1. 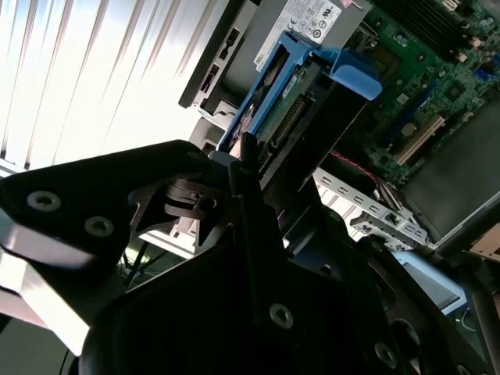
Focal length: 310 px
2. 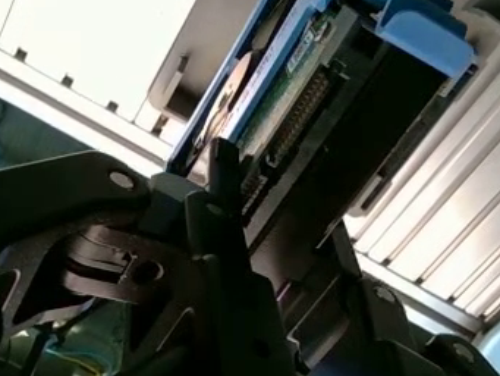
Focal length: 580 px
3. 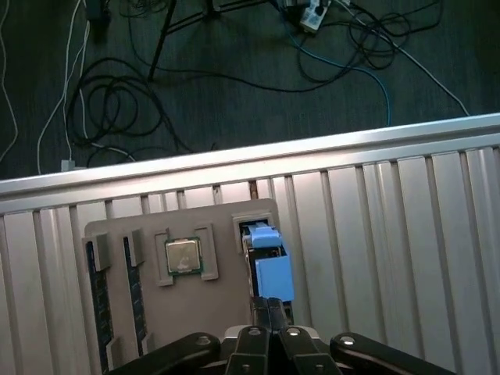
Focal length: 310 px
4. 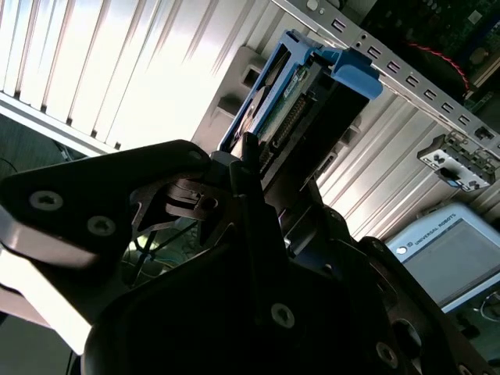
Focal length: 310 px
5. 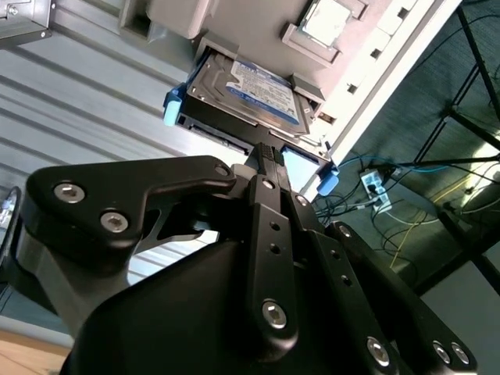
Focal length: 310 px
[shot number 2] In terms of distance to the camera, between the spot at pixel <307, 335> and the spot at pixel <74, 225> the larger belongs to the spot at pixel <307, 335>.
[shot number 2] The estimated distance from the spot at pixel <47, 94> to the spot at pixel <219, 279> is 41.4 centimeters.
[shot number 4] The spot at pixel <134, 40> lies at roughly 41.6 centimeters from the camera.
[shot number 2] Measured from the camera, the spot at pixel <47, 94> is 46.6 centimeters away.
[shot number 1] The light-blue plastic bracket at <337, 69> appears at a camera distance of 11.2 centimeters.
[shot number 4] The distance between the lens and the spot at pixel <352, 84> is 11.3 centimeters.
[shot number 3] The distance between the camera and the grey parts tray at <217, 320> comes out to 33.0 centimeters.
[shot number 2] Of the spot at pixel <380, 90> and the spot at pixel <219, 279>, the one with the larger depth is the spot at pixel <380, 90>.
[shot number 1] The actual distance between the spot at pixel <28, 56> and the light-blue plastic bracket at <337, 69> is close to 48.7 centimeters.
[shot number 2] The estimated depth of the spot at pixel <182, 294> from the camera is 9.8 centimeters.
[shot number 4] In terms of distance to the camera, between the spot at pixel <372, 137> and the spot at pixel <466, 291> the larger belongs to the spot at pixel <466, 291>.
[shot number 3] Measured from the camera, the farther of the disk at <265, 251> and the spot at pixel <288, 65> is the spot at pixel <288, 65>.
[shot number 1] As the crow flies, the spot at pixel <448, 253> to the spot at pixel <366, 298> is 36.3 centimeters.
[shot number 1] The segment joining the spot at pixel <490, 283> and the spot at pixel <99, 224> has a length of 75.7 centimeters.
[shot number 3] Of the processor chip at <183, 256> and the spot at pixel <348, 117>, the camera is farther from the spot at pixel <348, 117>.
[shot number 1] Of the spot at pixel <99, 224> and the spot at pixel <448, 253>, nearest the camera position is the spot at pixel <99, 224>.
